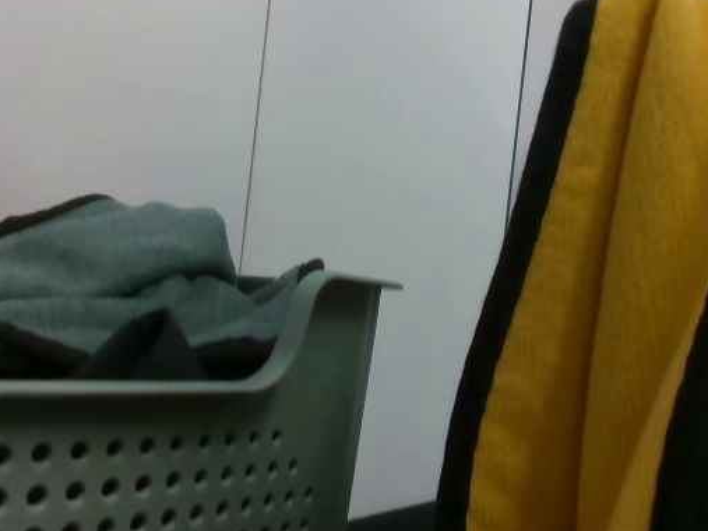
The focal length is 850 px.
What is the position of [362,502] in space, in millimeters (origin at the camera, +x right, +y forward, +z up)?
(7, 718, -201)

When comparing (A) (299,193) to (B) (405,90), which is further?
(B) (405,90)

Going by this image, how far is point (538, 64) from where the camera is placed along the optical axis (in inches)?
36.10

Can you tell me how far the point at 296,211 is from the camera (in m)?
0.641

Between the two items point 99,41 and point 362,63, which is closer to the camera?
point 99,41

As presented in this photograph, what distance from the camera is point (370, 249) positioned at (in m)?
0.715

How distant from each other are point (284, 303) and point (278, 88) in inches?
13.84

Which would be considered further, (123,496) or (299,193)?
(299,193)

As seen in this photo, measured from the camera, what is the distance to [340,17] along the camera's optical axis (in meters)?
0.674

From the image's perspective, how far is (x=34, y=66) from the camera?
47.0 cm

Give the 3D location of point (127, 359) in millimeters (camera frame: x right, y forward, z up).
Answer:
(-61, 226, -25)

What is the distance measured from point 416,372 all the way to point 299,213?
0.706ft

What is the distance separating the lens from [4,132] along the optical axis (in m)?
0.456

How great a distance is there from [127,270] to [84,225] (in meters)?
0.041

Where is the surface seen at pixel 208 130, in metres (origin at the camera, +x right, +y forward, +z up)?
(-0.097, 0.570, 0.091)

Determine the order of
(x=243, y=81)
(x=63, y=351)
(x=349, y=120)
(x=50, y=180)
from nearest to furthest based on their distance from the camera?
(x=63, y=351)
(x=50, y=180)
(x=243, y=81)
(x=349, y=120)

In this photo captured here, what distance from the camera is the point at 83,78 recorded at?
49.4 cm

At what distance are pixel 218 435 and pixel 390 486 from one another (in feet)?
1.749

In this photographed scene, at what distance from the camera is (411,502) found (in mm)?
775

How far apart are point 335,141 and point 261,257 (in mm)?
122

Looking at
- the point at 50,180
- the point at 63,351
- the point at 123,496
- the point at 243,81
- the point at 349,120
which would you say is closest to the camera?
the point at 123,496

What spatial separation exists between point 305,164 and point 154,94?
5.75 inches

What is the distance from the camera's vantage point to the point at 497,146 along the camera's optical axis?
876 mm
